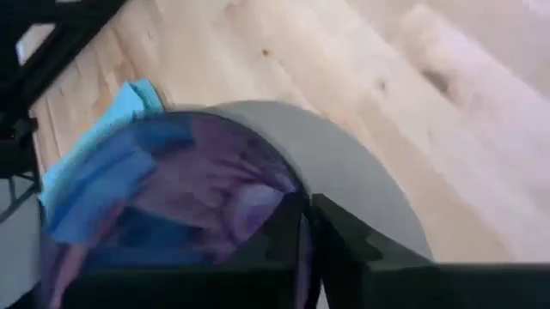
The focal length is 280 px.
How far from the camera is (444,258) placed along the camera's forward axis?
0.671 feet

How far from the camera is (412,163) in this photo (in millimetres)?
227

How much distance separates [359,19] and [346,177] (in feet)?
0.520

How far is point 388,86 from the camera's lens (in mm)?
249

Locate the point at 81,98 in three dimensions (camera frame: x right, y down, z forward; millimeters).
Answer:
(-318, -95, 451)

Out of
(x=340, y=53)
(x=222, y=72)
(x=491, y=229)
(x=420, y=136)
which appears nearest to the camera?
(x=491, y=229)

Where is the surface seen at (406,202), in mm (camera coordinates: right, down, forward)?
(105, 38, 223)

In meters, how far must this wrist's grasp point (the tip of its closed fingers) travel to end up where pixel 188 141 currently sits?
0.058

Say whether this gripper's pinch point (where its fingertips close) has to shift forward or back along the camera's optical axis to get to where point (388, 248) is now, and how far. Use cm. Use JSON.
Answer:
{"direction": "back", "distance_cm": 4.6}

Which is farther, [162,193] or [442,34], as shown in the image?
[442,34]

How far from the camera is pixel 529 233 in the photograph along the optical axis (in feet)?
0.617

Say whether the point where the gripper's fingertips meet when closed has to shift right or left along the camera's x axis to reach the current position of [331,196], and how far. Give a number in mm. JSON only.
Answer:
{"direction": "right", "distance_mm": 39}

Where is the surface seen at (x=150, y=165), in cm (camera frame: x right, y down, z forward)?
(-5.7, 0.4, 12.6)

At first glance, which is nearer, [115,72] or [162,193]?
[162,193]

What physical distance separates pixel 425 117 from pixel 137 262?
22.9 cm

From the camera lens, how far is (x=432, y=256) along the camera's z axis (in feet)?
0.682

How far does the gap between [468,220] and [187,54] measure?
1.167 feet

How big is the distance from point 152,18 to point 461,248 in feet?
1.555

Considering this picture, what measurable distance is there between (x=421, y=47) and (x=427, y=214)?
144 millimetres

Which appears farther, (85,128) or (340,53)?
(85,128)

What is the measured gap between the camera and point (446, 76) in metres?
0.231

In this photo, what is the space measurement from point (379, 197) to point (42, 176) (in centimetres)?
50.8

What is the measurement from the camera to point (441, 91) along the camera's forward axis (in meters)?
0.230

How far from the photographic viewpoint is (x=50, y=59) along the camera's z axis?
490mm

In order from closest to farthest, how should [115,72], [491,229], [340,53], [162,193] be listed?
[162,193] < [491,229] < [340,53] < [115,72]

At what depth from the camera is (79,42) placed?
469mm

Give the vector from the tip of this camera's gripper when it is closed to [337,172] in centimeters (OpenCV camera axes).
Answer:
(4.5, -0.4, 14.2)
